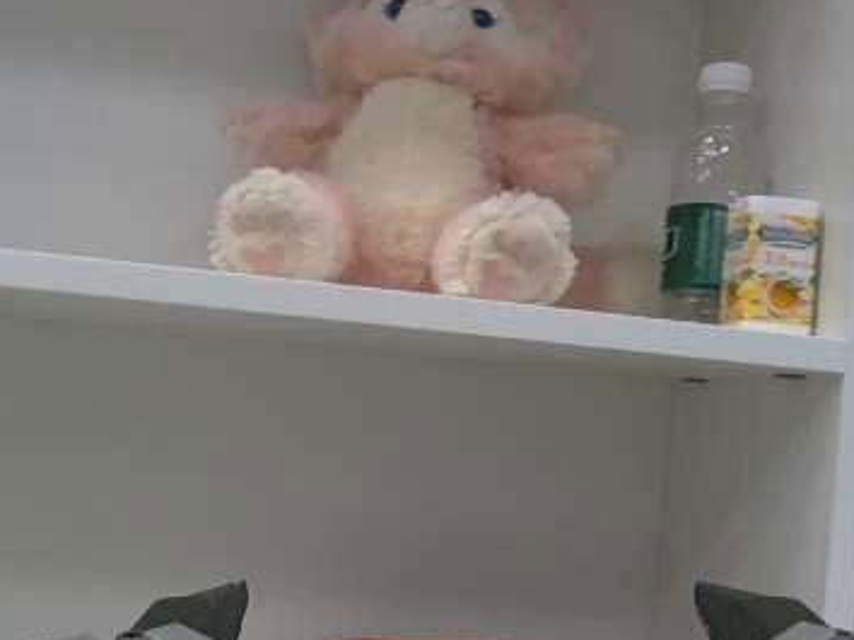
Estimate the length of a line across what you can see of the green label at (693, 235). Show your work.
Physical size ≈ 5.3 cm
Endpoints: (693, 204), (693, 288)
Size in the image = 288 - 204 = 84 px
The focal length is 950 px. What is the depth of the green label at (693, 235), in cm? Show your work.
Distance = focal length × physical size / size in the image = 950 × 5.3 / 84 = 59.9 cm
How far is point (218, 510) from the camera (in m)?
0.690
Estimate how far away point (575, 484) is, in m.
0.722
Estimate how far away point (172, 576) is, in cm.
68.5
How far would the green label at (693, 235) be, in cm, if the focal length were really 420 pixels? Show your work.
Distance = focal length × physical size / size in the image = 420 × 5.3 / 84 = 26.5 cm
